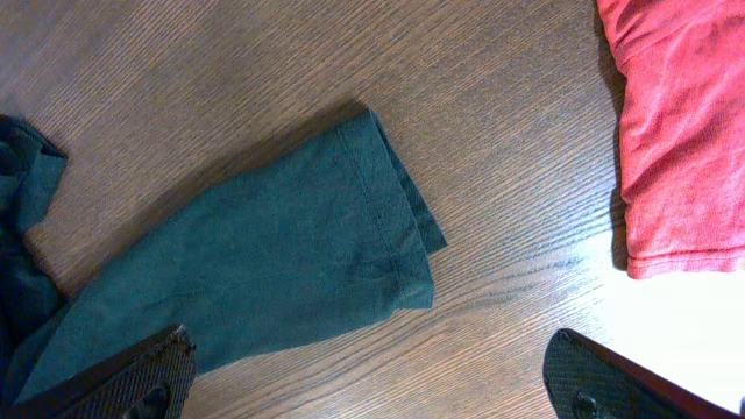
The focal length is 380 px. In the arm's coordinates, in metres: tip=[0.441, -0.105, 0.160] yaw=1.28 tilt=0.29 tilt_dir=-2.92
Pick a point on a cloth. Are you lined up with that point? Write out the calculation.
Cloth: at (676, 38)
Where the gripper would land: (404, 219)
Error right in the image ~ 0.149 m
Error up in the image ~ 0.107 m
Image right, in the arm's axes = (cos(yaw), sin(yaw)) = (cos(1.28), sin(1.28)) = (0.287, 0.958)
Image up, in the arm's axes = (-sin(yaw), cos(yaw)) = (-0.958, 0.287)
Move = error right * image right + error up * image up = 0.149 * (0.287, 0.958) + 0.107 * (-0.958, 0.287) = (-0.060, 0.173) m
Goal = tip + move = (0.441, -0.105) + (-0.060, 0.173) = (0.381, 0.068) m
Distance to move = sqrt((-0.060)**2 + 0.173**2) = 0.183 m
Lined up (within 0.02 m)? 0.183 >= 0.02, so no
